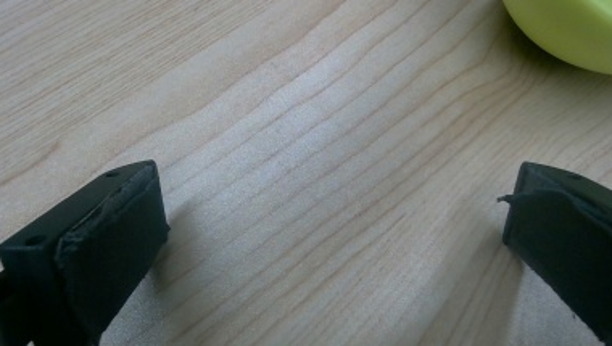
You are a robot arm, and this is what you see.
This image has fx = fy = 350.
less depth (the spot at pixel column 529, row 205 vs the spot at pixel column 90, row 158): spot at pixel column 529, row 205
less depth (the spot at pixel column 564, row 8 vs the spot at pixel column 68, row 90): spot at pixel column 564, row 8
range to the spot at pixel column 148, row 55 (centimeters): 12.1
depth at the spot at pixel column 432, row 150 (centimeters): 10.5
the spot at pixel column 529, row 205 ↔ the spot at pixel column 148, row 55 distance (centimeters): 12.3
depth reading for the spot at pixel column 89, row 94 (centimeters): 11.5
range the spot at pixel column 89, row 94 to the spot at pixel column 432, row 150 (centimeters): 11.2
